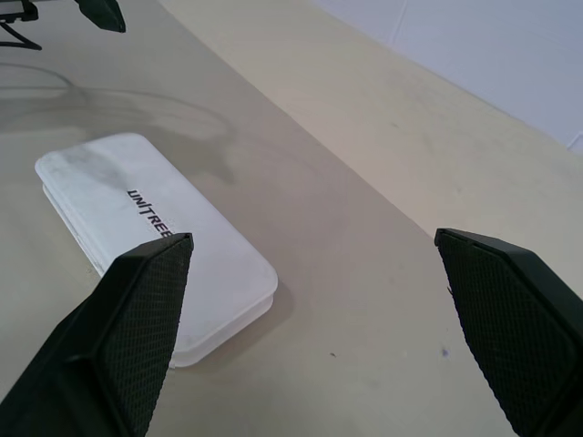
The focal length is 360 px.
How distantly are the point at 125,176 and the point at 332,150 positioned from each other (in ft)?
0.770

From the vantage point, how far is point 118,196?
0.837 feet

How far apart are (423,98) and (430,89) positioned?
0.170 feet

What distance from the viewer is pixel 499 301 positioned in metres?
0.074

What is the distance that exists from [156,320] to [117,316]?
0.049 ft

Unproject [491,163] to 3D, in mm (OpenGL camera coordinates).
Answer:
(271, 74, -469)

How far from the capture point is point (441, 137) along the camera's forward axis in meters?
0.497

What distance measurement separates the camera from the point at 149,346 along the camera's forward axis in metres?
0.072

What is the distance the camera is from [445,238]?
0.097 meters

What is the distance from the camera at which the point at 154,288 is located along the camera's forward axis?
7.5 centimetres

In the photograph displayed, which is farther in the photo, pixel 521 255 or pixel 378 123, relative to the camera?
pixel 378 123

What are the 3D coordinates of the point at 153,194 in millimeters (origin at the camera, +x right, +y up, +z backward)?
(-97, 18, -263)

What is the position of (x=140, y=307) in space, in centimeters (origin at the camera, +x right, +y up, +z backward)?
(-2.8, -1.7, -6.8)

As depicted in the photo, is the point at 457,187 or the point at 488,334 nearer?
the point at 488,334

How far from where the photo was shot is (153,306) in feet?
0.242

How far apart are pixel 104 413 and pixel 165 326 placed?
0.072 feet

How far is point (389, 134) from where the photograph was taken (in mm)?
476

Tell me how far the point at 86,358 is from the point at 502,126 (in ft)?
2.150

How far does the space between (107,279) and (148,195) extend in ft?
0.676

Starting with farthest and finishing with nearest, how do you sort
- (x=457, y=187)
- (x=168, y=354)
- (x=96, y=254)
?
(x=457, y=187) → (x=96, y=254) → (x=168, y=354)

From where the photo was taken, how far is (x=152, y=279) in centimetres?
7.4

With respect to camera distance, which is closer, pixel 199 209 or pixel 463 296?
pixel 463 296

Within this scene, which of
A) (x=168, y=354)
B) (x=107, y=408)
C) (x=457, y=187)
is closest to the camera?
(x=107, y=408)
